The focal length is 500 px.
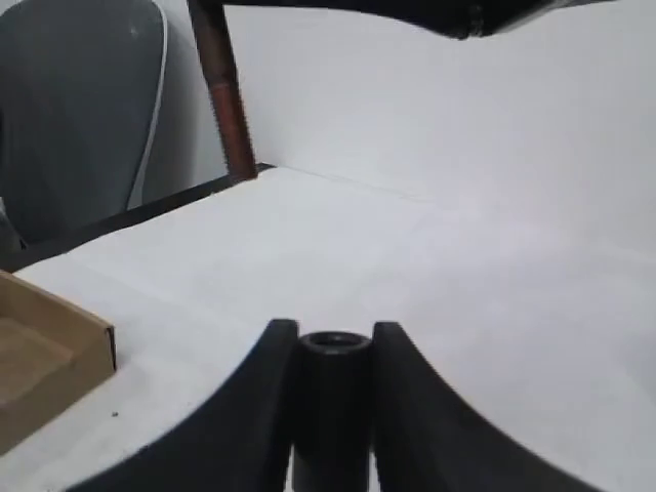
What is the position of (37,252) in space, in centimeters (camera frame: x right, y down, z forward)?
(-31.8, 3.1, 55.7)

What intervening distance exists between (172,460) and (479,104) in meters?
0.629

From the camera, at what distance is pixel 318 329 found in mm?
449

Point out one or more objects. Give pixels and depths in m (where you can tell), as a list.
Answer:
- black sleeve (333, 401): 0.100 m
- bolt (228, 97)

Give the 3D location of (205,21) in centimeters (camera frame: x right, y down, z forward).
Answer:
(-3.9, -6.4, 15.9)

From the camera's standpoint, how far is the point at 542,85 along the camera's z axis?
1.905 ft

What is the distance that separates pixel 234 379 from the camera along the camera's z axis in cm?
8.8

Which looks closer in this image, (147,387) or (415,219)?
(147,387)

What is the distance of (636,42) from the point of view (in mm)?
514

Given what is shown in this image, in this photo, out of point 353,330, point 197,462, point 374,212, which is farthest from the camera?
point 374,212

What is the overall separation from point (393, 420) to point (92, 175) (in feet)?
3.068

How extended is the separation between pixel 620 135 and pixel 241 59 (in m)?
0.556

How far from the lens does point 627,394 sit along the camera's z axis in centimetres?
38.8

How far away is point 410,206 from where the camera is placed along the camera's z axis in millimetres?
710

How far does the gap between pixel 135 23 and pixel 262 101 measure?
25.1 cm

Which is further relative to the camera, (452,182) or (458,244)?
(452,182)

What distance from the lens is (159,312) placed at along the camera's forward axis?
1.530 feet

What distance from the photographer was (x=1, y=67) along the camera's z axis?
3.334 feet
